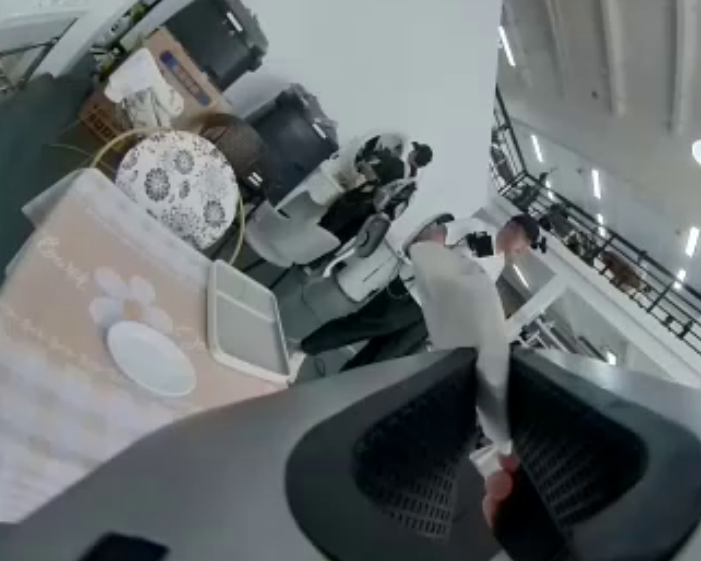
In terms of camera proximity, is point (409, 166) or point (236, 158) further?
point (409, 166)

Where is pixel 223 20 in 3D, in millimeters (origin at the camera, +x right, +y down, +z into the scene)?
(-841, -1362, 1586)

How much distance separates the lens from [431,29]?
7.917ft

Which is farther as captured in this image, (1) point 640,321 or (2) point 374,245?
(1) point 640,321

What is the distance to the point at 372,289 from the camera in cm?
376.1

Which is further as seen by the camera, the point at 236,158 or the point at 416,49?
the point at 416,49

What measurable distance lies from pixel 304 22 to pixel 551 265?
4.85 m

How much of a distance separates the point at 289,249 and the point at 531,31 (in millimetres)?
7060

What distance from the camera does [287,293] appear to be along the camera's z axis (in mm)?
2875

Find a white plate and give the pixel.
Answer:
[149, 356]

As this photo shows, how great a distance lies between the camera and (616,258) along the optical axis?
4643 millimetres

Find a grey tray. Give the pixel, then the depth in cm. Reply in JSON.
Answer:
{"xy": [247, 319], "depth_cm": 92.3}

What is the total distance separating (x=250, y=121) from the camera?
2.24 meters

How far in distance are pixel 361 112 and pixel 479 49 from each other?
141.6 cm

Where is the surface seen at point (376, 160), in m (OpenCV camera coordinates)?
(0.202, -1.113, 3.015)

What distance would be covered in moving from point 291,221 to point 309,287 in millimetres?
1679

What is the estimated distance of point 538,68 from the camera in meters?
5.54

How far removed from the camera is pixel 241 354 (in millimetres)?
825

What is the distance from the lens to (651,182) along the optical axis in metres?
4.12
